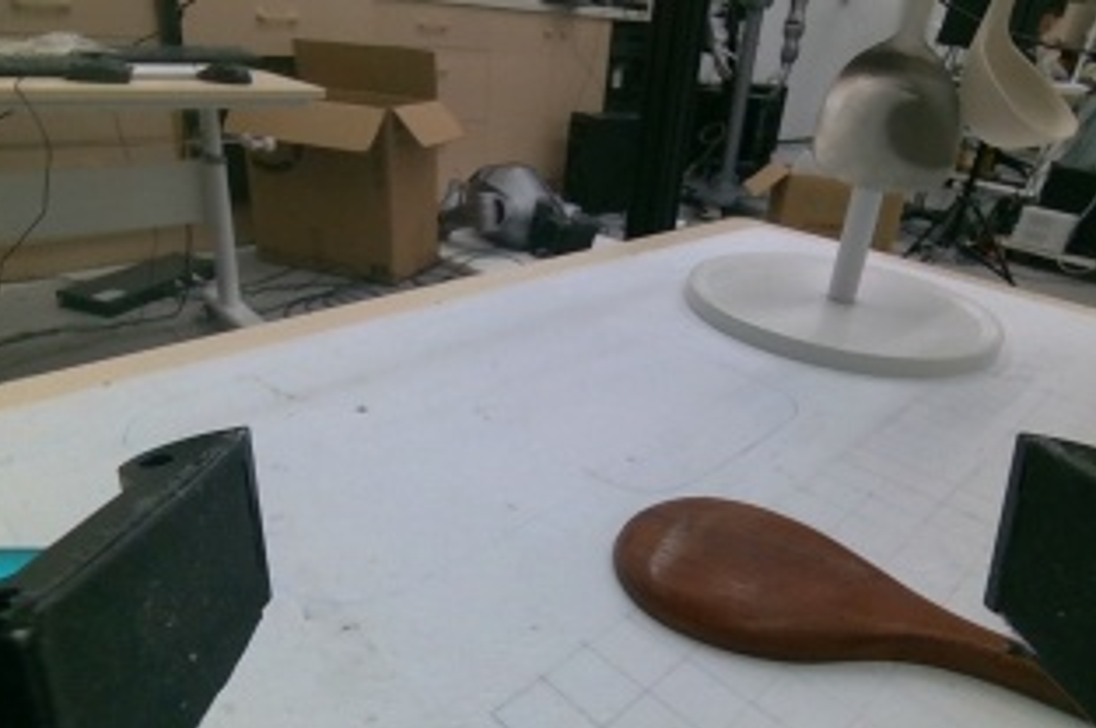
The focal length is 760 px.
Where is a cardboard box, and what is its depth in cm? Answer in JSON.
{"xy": [344, 180], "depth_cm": 222.5}
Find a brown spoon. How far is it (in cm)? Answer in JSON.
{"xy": [733, 572], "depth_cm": 25.0}
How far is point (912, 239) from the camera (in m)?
3.272
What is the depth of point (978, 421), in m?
0.397
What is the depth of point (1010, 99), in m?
0.388
